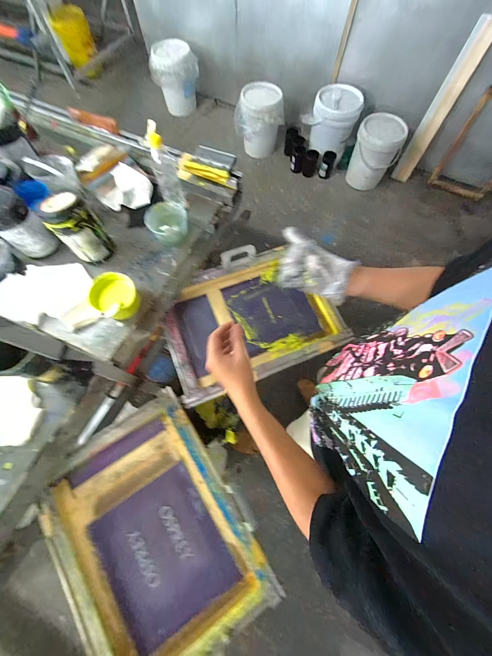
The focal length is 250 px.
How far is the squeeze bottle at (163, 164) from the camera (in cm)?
73.6
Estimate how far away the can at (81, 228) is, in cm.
69.0
